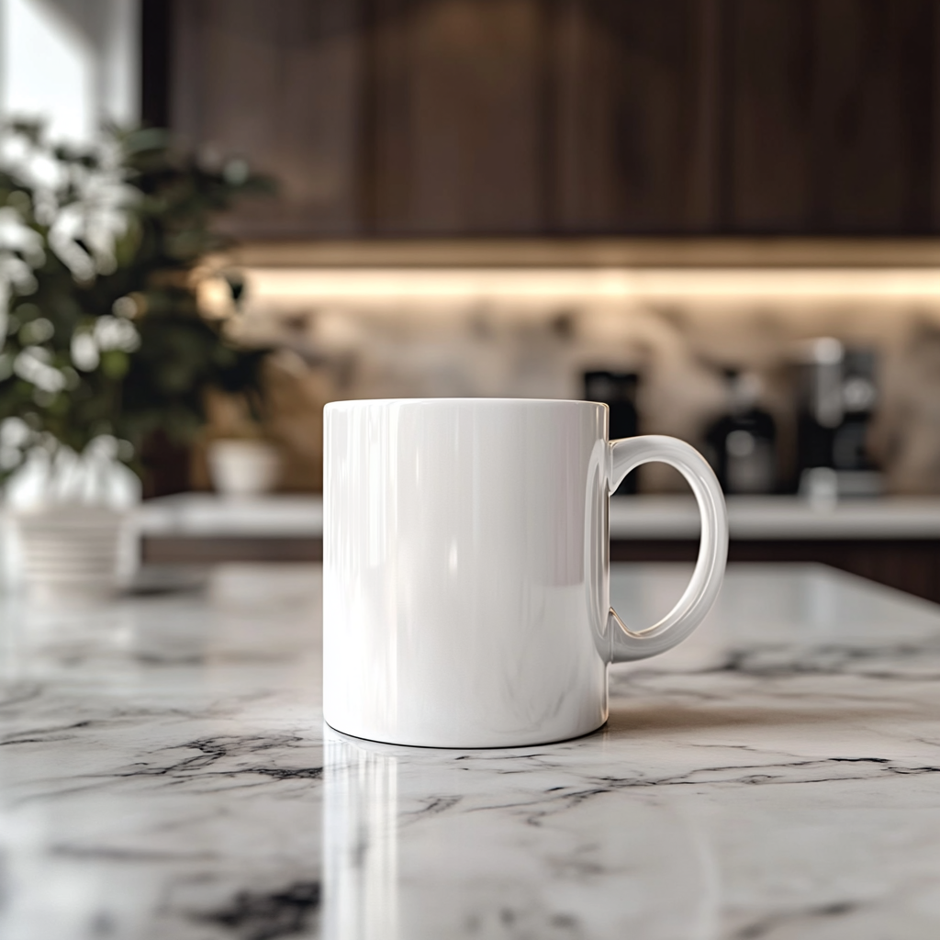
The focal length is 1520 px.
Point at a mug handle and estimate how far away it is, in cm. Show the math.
Location: (707, 545)
Edges: (669, 649), (677, 440)
Size in the image = √((677 − 669)² + (649 − 440)²) = 209 px
Physical size ≈ 6.2 cm
Depth = focal length × physical size ÷ size in the image = 1520 × 6.2 ÷ 209 = 45.1 cm
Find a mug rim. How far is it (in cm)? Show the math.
Location: (464, 400)
Edges: (326, 403), (609, 406)
Size in the image = √((609 − 326)² + (406 − 403)²) = 283 px
Physical size ≈ 7.9 cm
Depth = focal length × physical size ÷ size in the image = 1520 × 7.9 ÷ 283 = 42.4 cm
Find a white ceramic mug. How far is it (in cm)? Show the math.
Location: (484, 568)
Edges: (323, 669), (684, 443)
Size in the image = √((684 − 323)² + (669 − 443)²) = 426 px
Physical size ≈ 12.0 cm
Depth = focal length × physical size ÷ size in the image = 1520 × 12.0 ÷ 426 = 42.8 cm
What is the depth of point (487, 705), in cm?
42.3
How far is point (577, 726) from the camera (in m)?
0.436
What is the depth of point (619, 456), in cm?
45.1
